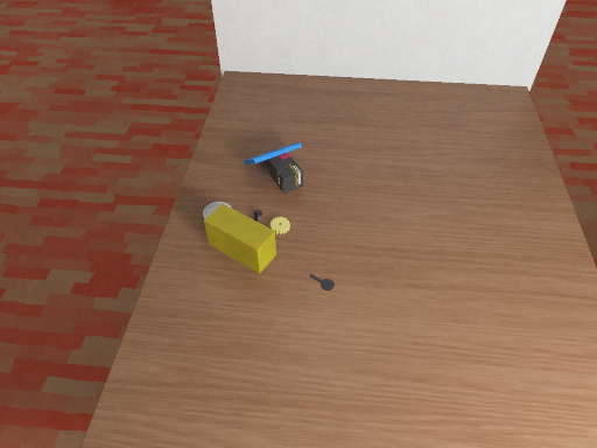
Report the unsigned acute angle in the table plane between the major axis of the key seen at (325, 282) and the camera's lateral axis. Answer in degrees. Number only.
35
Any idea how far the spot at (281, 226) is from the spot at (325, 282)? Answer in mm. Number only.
157
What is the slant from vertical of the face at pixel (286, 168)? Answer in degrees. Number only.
89
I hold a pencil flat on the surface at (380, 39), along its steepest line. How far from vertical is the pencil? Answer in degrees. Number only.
0
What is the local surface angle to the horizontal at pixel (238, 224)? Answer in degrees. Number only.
0
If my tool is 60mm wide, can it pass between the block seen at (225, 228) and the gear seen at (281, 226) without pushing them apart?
no
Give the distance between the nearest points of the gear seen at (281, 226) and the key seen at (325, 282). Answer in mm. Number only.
114
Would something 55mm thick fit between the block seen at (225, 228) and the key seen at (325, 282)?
yes
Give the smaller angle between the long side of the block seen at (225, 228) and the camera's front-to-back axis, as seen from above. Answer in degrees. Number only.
55
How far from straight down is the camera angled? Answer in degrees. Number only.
42
